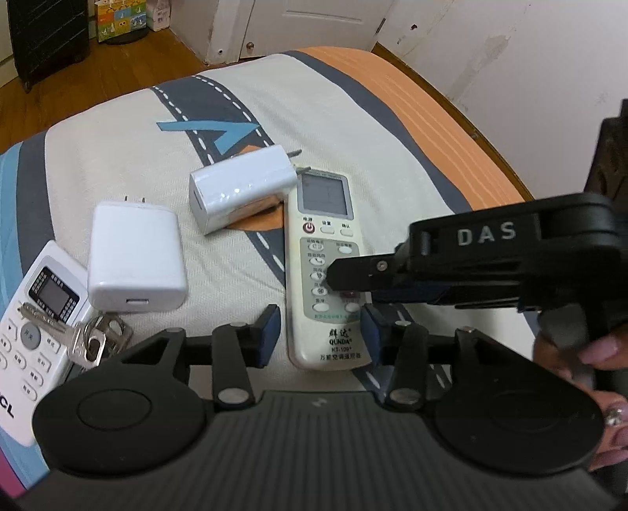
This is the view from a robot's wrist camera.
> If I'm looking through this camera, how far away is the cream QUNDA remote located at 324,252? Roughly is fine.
Approximately 18 centimeters.
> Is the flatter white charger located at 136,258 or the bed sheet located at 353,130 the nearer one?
The flatter white charger.
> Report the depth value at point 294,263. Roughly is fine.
Approximately 17 centimeters.
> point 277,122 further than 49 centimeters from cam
No.
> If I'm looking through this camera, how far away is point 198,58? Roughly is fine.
Approximately 96 centimeters.
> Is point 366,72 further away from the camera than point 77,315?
Yes.
